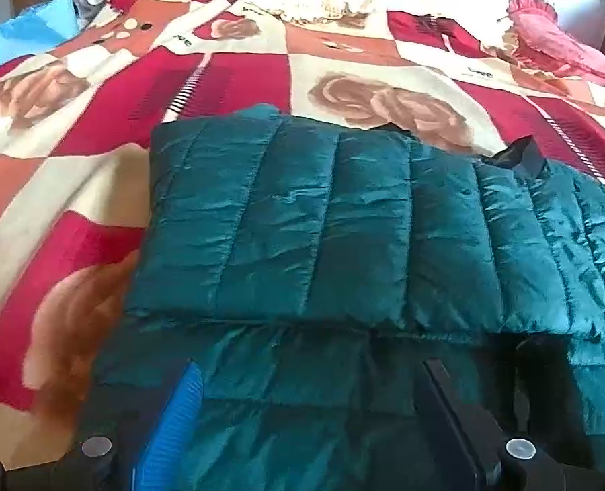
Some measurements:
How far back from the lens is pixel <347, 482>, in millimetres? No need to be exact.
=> 148 millimeters.
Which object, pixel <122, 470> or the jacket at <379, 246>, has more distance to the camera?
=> The jacket at <379, 246>.
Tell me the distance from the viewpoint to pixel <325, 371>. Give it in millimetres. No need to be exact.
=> 188 millimeters.
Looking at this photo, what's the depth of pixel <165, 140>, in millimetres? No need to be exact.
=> 285 millimeters.
